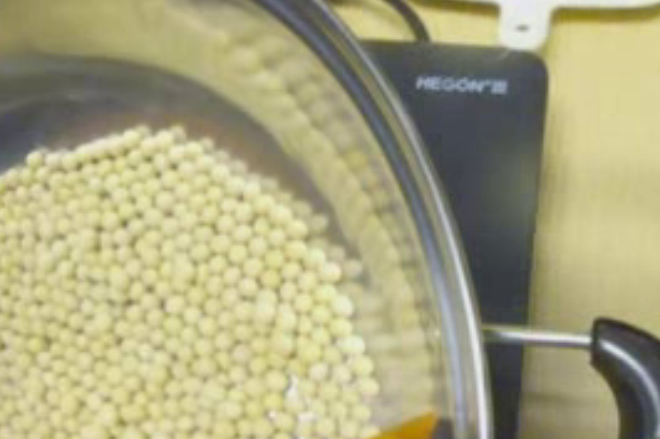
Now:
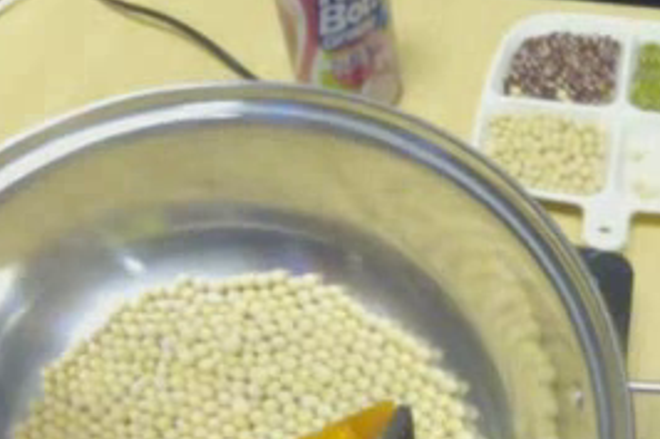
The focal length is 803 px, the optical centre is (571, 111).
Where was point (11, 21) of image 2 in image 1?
out of view
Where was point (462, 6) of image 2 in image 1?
out of view
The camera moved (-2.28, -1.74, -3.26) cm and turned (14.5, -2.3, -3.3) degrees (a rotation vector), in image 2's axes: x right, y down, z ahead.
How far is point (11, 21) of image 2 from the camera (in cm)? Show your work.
Match in image 1: out of view, so can't triangulate
Estimated depth ≈ 55.4 cm
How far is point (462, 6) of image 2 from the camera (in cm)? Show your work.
Match in image 1: out of view, so can't triangulate
Estimated depth ≈ 56.1 cm
